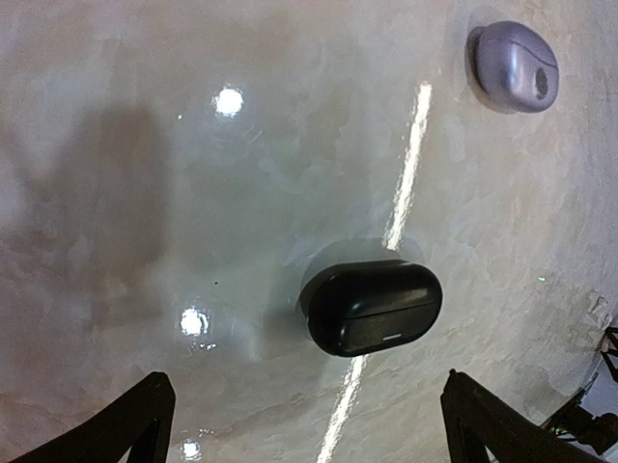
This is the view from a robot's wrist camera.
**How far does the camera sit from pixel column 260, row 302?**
roughly 131 mm

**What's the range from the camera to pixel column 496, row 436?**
roughly 63 mm

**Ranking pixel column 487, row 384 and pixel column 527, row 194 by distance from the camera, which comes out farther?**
pixel column 487, row 384

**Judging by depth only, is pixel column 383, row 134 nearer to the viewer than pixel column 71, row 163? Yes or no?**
no

